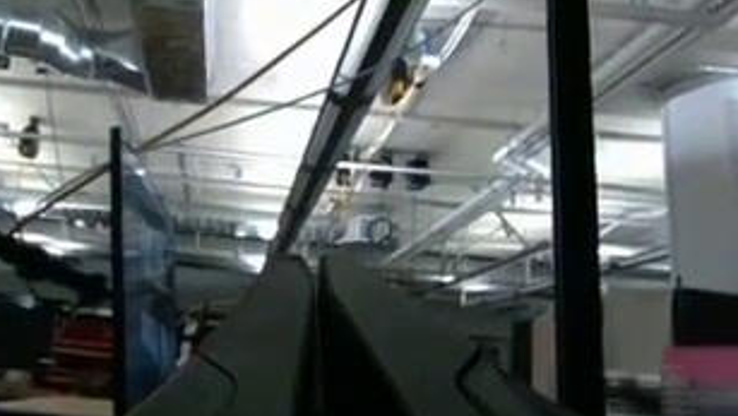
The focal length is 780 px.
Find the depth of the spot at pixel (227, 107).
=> ~448 cm
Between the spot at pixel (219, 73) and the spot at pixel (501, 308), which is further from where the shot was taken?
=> The spot at pixel (501, 308)
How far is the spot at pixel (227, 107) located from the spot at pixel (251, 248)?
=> ~94 cm
